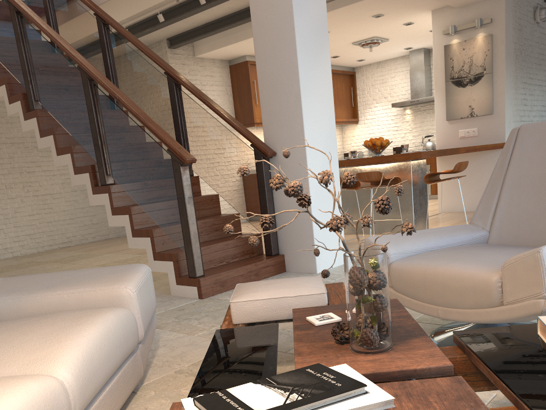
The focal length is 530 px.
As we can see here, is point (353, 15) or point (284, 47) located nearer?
point (284, 47)

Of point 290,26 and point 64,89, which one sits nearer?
point 290,26

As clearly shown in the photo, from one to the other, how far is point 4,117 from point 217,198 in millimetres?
4952

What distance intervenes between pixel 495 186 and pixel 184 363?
6.12 ft

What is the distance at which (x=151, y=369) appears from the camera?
258 centimetres

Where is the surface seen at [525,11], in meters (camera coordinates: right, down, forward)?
(3.52, -2.65, 7.98)

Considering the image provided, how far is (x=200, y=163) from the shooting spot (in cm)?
525

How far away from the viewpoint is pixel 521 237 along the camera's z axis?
268cm

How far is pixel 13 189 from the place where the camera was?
8452 mm

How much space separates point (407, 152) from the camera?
623 centimetres

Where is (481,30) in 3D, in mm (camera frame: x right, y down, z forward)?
(2775, -2282, 7591)

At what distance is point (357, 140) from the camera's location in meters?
12.2

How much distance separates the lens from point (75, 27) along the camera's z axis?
20.7 ft

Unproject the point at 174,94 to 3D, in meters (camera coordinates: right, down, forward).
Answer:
(-0.93, -1.02, 5.31)

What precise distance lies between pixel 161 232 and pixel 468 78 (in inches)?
208

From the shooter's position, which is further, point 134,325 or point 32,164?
point 32,164

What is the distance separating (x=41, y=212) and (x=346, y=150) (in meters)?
6.66

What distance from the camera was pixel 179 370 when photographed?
253cm

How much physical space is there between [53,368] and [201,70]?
8.29 m

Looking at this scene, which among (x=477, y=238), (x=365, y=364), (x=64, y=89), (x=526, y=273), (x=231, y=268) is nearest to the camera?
(x=365, y=364)

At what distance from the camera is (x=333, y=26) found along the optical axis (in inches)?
326

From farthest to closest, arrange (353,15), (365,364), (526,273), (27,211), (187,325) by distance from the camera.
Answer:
(27,211) → (353,15) → (187,325) → (526,273) → (365,364)

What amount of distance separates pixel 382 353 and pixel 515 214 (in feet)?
5.38
